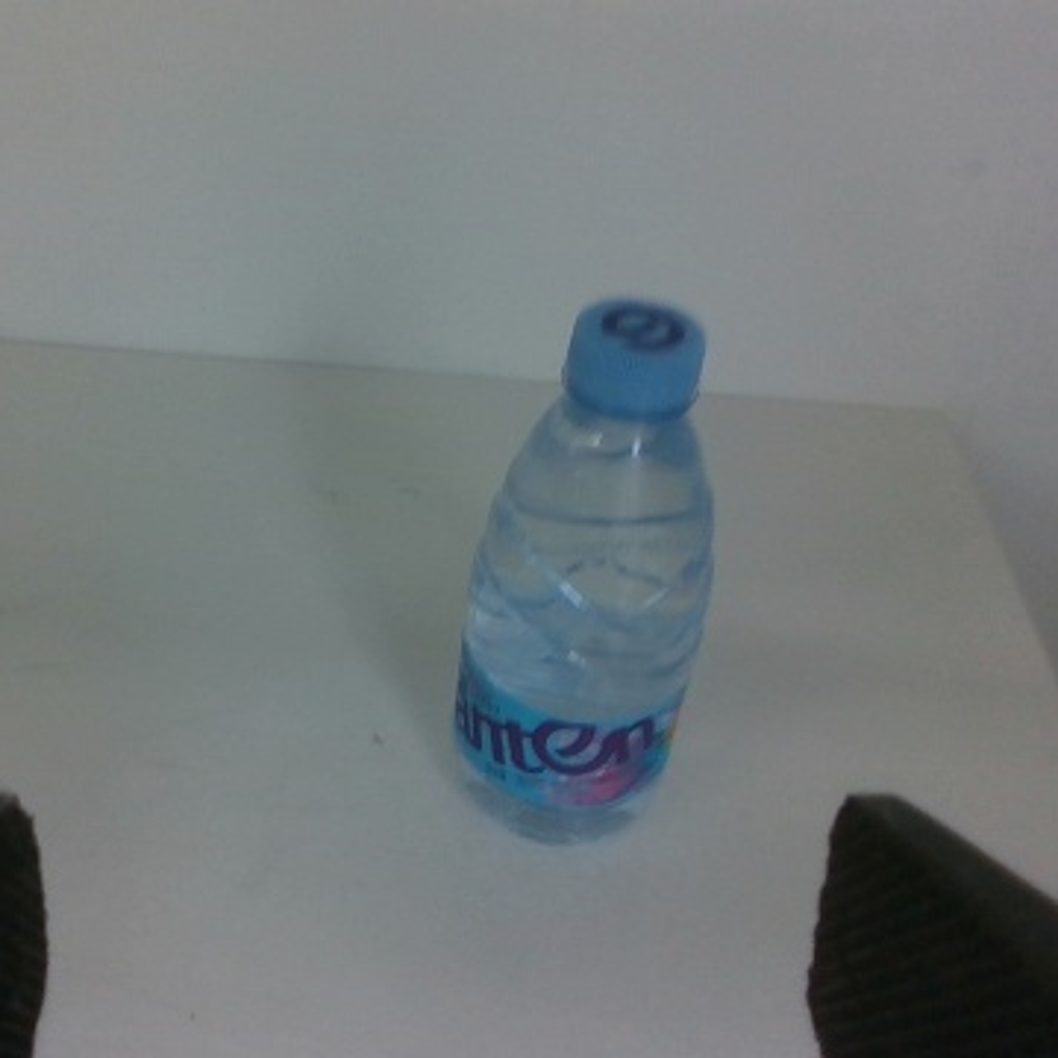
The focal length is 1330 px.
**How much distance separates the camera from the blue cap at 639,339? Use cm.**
Maybe 29.4 cm.

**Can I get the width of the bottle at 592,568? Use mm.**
Best guess: 59 mm.

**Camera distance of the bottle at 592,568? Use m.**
Roughly 0.324 m from the viewpoint.

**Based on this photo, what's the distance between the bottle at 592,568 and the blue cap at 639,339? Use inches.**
Roughly 2.4 in in a straight line.

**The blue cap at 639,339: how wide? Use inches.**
Best guess: 1.2 in.

